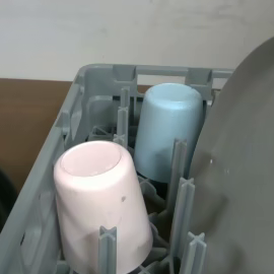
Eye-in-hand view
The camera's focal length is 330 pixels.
[INFO] pixel x=259, y=260 z-depth (inches): 8.7
[INFO] less depth (the pink cup at pixel x=101, y=203 vs pixel x=159, y=212): pink cup at pixel x=101, y=203
[INFO] pixel x=142, y=114 vs pixel x=239, y=268 closest: pixel x=239, y=268
[INFO] 3D dist pixel x=239, y=268 to the pink cup at pixel x=101, y=203 (inches): 4.2
